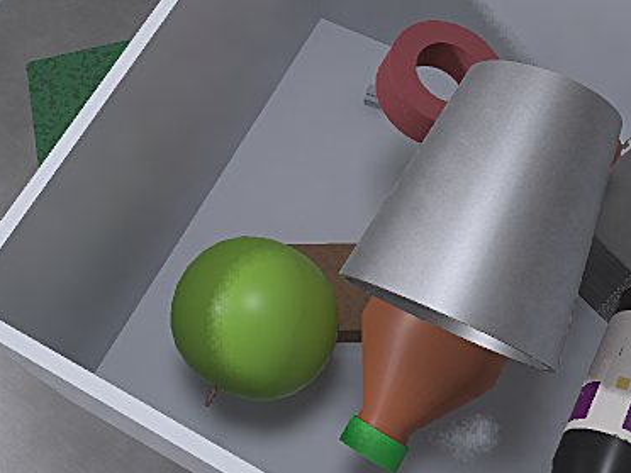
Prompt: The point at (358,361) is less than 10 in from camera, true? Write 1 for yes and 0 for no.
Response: 0

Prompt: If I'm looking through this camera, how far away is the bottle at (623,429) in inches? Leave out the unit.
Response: 14.1

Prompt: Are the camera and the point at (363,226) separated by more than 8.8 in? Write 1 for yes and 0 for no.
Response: 1

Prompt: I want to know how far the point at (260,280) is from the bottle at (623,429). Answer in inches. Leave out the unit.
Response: 6.5

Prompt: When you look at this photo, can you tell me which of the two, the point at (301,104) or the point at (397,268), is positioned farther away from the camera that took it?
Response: point at (301,104)

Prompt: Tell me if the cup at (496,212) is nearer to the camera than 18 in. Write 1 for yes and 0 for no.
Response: 1

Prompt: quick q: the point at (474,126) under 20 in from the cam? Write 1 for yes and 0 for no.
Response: 1

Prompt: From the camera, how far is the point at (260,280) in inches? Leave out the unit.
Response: 15.1

